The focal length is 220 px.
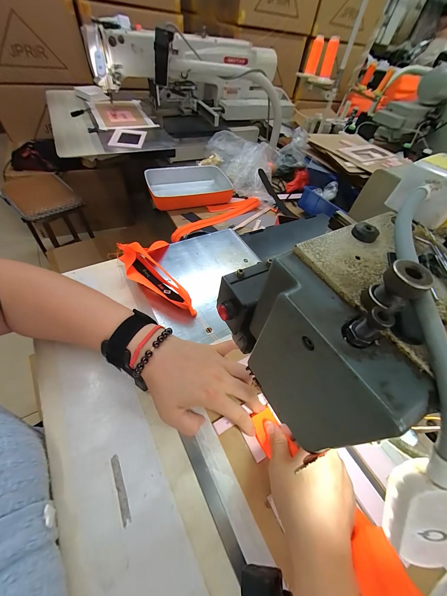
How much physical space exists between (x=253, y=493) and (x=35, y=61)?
184.2 cm

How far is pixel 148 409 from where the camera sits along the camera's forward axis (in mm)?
286

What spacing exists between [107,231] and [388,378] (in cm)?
177.9

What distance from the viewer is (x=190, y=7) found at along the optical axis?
135.4cm

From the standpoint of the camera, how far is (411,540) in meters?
0.12

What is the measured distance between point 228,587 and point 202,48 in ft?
4.72

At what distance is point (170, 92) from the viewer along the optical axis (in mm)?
926

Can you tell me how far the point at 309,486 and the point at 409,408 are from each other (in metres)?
0.16

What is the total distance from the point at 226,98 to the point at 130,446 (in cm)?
138.1

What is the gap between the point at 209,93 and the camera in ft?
3.31

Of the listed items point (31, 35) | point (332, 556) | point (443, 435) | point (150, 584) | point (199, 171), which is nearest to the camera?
point (443, 435)

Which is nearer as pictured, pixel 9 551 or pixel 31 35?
pixel 9 551

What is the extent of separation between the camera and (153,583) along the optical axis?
0.20 meters

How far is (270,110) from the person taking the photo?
1.02 m

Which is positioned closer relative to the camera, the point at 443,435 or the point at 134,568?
the point at 443,435

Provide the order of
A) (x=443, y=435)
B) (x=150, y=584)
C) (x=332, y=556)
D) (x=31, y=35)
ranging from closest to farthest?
(x=443, y=435) → (x=332, y=556) → (x=150, y=584) → (x=31, y=35)

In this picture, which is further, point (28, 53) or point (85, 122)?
point (28, 53)

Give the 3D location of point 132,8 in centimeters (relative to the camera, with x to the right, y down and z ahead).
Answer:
(-41.4, -130.8, 101.2)

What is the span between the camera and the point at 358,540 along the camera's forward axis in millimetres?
182

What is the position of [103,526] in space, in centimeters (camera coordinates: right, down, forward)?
(-11.9, 22.6, 22.1)

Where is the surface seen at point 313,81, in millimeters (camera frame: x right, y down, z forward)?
(360, -870, 898)

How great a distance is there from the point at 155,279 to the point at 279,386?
11.84 inches

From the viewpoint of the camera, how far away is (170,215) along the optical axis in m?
0.69
